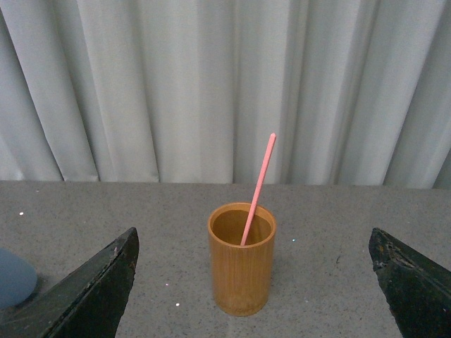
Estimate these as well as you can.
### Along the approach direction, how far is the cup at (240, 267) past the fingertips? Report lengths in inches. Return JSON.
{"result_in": 5.8}

